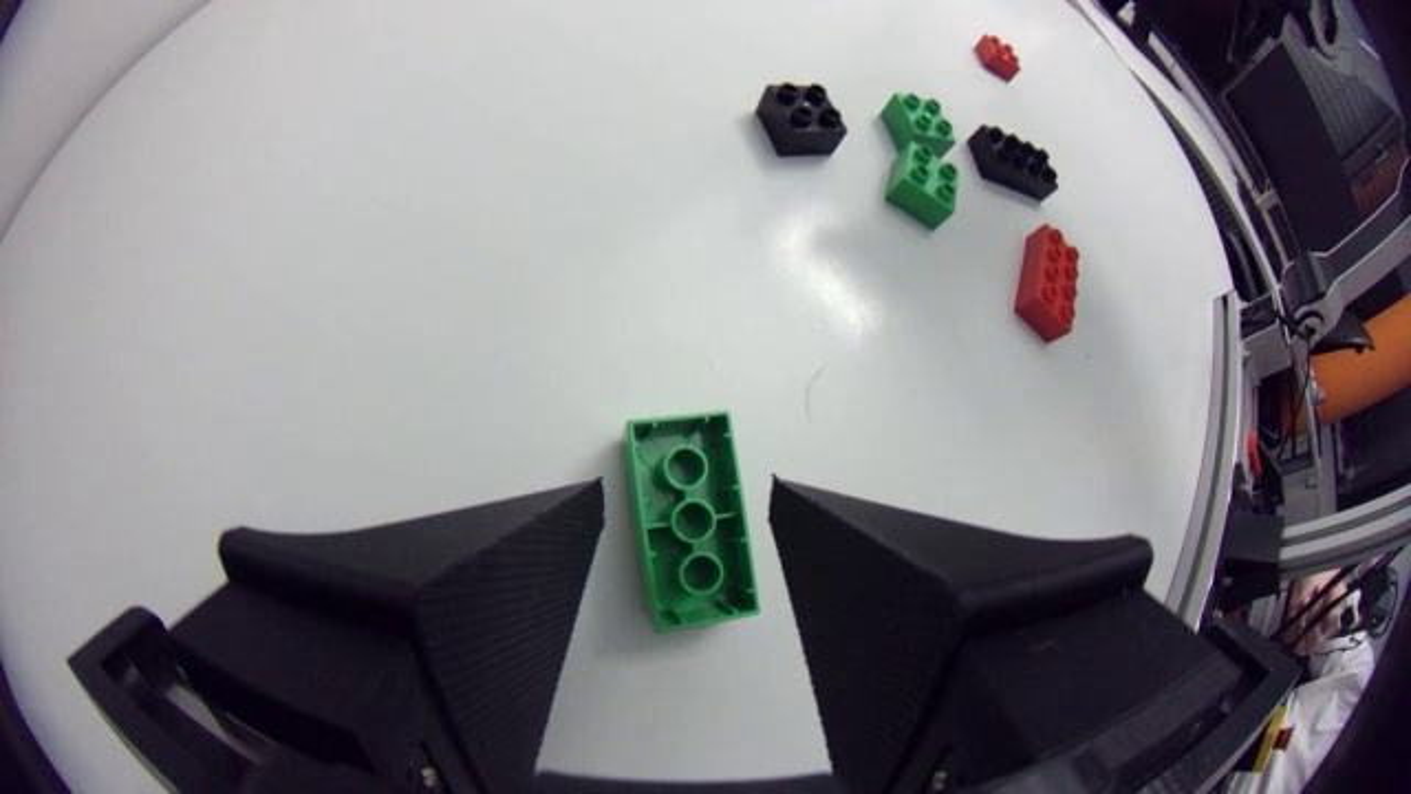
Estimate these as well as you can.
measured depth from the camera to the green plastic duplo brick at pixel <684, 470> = 14.9 cm.
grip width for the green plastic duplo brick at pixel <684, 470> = 3.2 cm.
